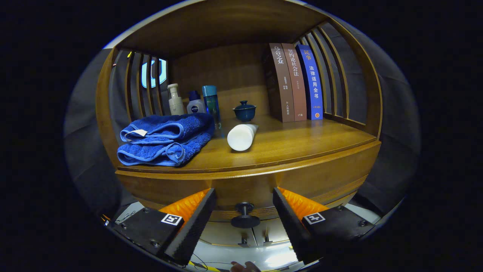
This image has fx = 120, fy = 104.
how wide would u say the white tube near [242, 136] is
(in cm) Around 3.7cm across.
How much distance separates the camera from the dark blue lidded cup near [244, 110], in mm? Estimated at 342mm.
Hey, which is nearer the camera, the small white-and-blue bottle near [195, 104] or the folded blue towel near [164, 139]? The closer one is the folded blue towel.
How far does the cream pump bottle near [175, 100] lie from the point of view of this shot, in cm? It's 31.5cm away.
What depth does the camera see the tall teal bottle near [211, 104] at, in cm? Approximately 31.9cm.
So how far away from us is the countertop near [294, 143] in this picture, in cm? Around 18.0cm.
